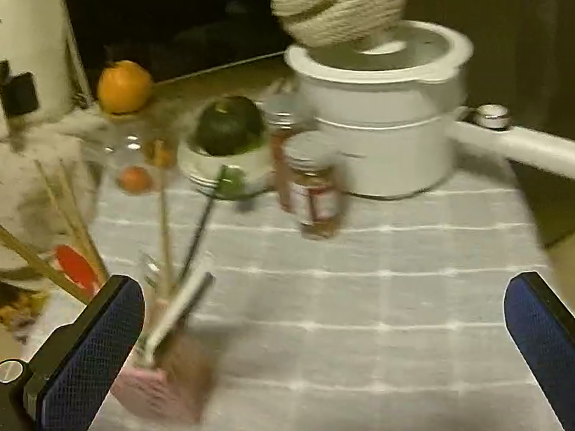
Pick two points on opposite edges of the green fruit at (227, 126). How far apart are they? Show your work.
Real size ≈ 8.0 cm
Opposite edges: (222, 98), (233, 154)
Size in the image = √((233 - 222)² + (154 - 98)²) = 57 px
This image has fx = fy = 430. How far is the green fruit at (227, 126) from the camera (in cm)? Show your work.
Depth = focal length × real size / size in the image = 430 × 8.0 / 57 = 60.4 cm
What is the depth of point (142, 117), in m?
0.573
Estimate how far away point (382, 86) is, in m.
0.455
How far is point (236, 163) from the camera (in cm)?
54.0
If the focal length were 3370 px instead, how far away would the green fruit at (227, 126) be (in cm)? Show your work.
Depth = focal length × real size / size in the image = 3370 × 8.0 / 57 = 473.0 cm
